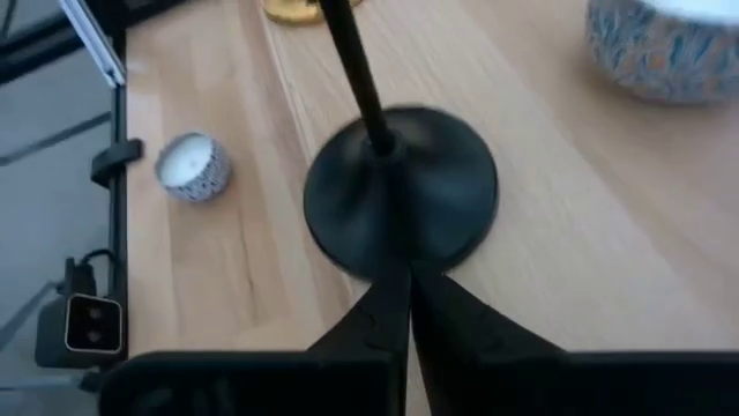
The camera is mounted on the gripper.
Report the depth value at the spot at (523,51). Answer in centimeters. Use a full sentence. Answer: The z-distance from the camera to the spot at (523,51) is 34.0 centimeters.
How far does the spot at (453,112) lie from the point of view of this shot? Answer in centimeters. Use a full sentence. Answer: The distance between the lens and the spot at (453,112) is 32.7 centimeters.
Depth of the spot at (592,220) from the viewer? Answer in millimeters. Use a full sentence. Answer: The camera is separated from the spot at (592,220) by 261 millimeters.
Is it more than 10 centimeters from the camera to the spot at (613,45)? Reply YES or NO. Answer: YES
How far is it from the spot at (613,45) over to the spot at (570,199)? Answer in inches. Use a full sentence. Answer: distance from the spot at (613,45) to the spot at (570,199) is roughly 4.4 inches
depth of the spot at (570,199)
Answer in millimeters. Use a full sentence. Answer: Relative to the camera, the spot at (570,199) sits at a depth of 271 millimeters.
